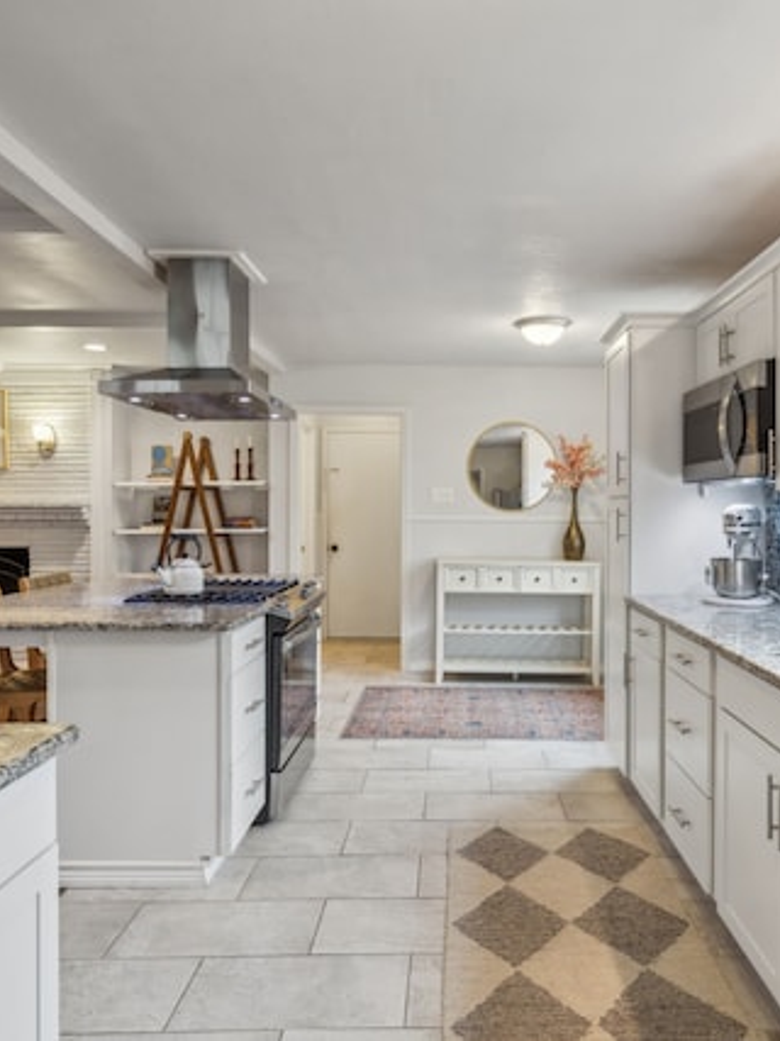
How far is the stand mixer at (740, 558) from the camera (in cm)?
291.9
